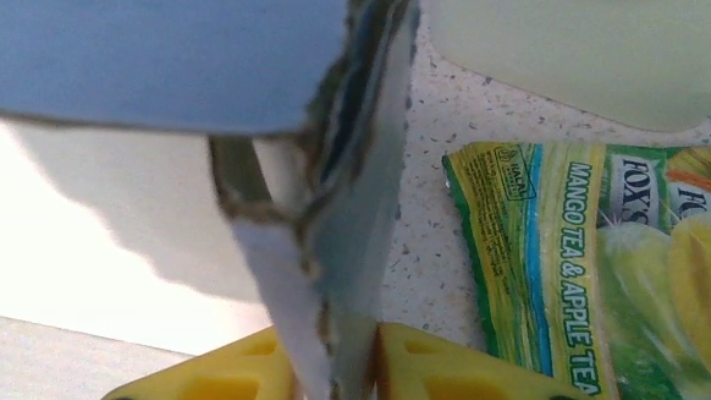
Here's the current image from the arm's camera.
Straight-line range from the fingertips to the green tea-sweet packet seen at (574, 264): 7.5 centimetres.
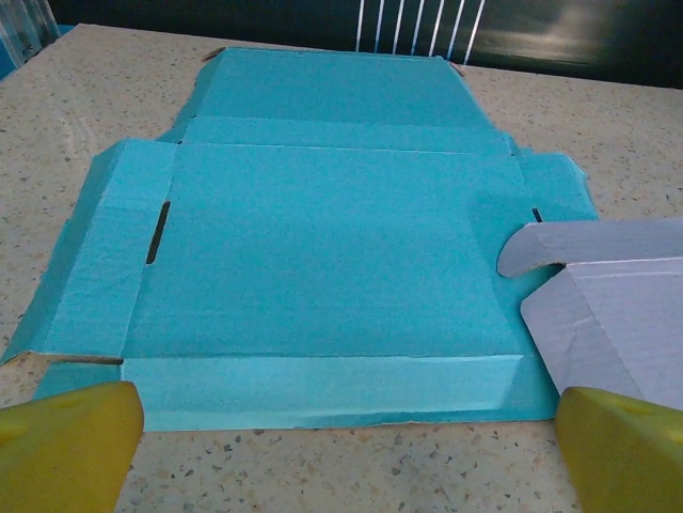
Straight-line range from the fingertips to the lavender blank seen at (614, 309): 14.4 centimetres.
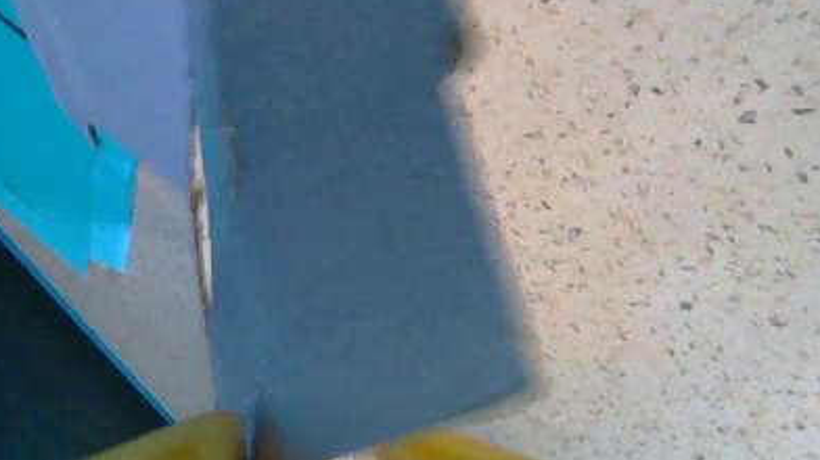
Straight-line range from the fingertips to the paper box seen at (333, 226): 2.7 centimetres.
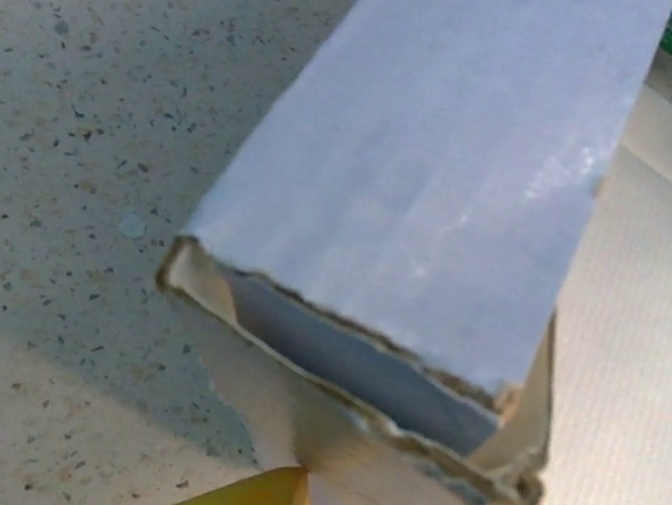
Straight-line range from the fingertips to the box seen at (436, 167): 6.3 centimetres.
